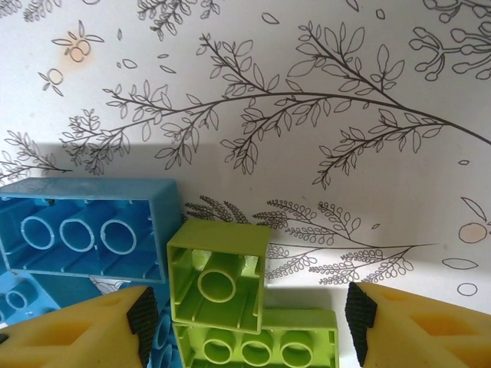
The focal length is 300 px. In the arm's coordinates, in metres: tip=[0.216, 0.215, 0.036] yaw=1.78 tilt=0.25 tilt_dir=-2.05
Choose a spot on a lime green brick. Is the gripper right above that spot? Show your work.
Lime green brick: at (217, 257)
Going straight down, the gripper lands at: (256, 280)
Gap right in the picture ≈ -0.014 m
Gap up in the picture ≈ 0.008 m
Picture right, in the arm's axes = (cos(yaw), sin(yaw)) = (cos(1.78), sin(1.78)) = (-0.208, 0.978)
Picture up, in the arm's axes = (-sin(yaw), cos(yaw)) = (-0.978, -0.208)
Move = gap right × picture right + gap up × picture up = -0.014 × (-0.208, 0.978) + 0.008 × (-0.978, -0.208) = (-0.005, -0.015) m
Goal = tip + move = (0.216, 0.215) + (-0.005, -0.015) = (0.211, 0.200) m
Distance to move = √((-0.005)² + (-0.015)²) = 0.016 m
Lined up (within 0.02 m)? 0.016 < 0.02, so yes
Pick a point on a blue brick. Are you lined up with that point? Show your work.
Blue brick: at (93, 226)
Going straight down, the gripper lands at: (256, 280)
Gap right in the picture ≈ -0.055 m
Gap up in the picture ≈ 0.019 m
Picture right, in the arm's axes = (cos(yaw), sin(yaw)) = (cos(1.78), sin(1.78)) = (-0.208, 0.978)
Picture up, in the arm's axes = (-sin(yaw), cos(yaw)) = (-0.978, -0.208)
Move = gap right × picture right + gap up × picture up = -0.055 × (-0.208, 0.978) + 0.019 × (-0.978, -0.208) = (-0.007, -0.058) m
Goal = tip + move = (0.216, 0.215) + (-0.007, -0.058) = (0.209, 0.157) m
Distance to move = √((-0.007)² + (-0.058)²) = 0.058 m
Lined up (within 0.02 m)? 0.058 ≥ 0.02, so no
